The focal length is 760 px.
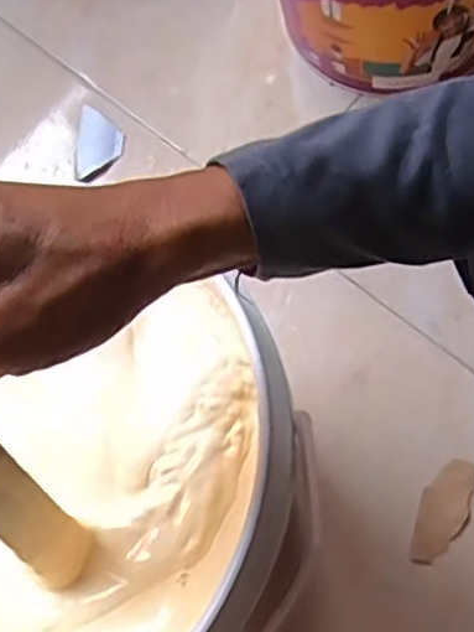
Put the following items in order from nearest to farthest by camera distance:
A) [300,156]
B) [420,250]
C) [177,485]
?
[300,156], [420,250], [177,485]

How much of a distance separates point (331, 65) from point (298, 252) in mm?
531

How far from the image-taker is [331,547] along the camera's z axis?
2.191ft

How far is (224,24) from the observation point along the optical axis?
0.842 metres

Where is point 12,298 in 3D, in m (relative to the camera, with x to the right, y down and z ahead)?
(-0.069, -0.007, 0.246)

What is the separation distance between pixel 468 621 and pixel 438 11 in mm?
526

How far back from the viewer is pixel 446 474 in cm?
67.8

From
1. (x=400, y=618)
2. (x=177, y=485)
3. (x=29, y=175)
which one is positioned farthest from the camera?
(x=29, y=175)

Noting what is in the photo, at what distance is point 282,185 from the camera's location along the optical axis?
26.4 centimetres

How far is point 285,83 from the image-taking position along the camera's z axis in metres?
0.800

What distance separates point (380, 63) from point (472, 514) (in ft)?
1.425

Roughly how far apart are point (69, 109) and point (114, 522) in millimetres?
551

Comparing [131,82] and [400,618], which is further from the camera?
[131,82]

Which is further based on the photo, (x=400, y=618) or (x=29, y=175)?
(x=29, y=175)

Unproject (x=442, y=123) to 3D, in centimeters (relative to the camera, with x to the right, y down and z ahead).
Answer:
(8.2, -7.7, 28.8)

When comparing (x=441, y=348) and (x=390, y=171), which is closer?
(x=390, y=171)

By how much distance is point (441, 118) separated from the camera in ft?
0.946

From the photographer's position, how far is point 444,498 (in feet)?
2.202

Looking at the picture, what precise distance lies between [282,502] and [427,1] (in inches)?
17.66

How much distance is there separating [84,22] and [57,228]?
70.5cm

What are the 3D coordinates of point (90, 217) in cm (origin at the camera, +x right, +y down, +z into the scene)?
(-4.9, -3.4, 26.3)

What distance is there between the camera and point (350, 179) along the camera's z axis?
0.896 feet

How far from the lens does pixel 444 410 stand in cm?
69.8
